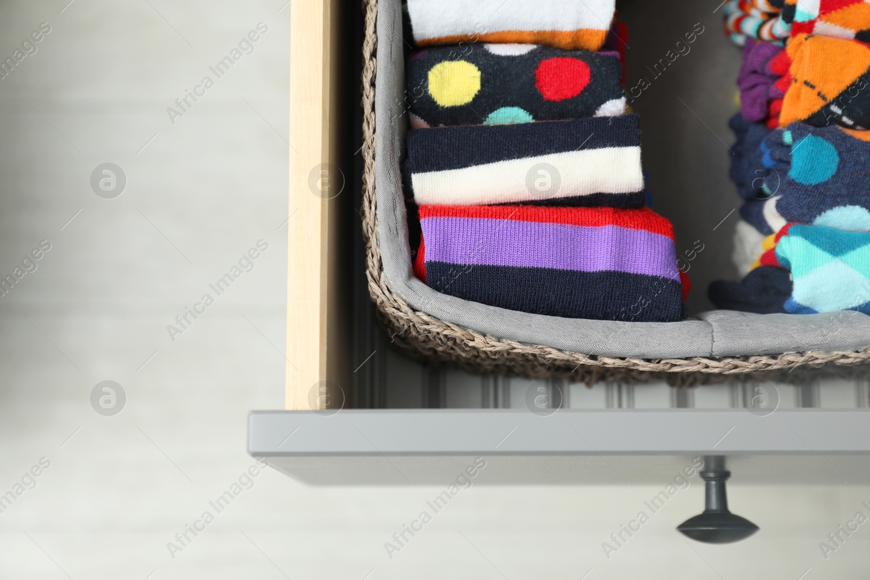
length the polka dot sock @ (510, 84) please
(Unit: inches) Roughly 3.2 in at its longest.
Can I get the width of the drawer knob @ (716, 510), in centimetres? Something like 3.0 cm.
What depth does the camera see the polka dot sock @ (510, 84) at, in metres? Estimated at 0.316 m.
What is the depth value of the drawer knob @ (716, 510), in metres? The drawer knob @ (716, 510) sits about 0.318 m away.
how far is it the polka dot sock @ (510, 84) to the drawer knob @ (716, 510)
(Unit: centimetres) Looks like 18.3 cm.
